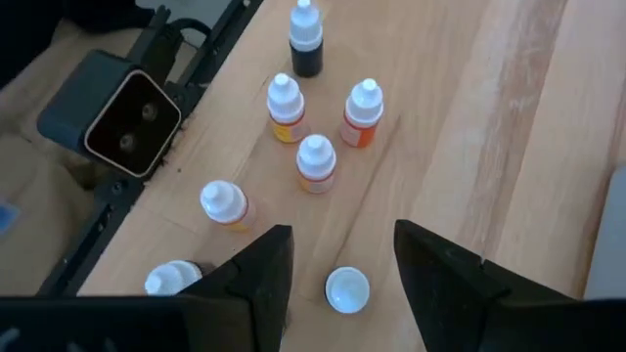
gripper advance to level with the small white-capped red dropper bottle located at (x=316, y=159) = 3.3 cm
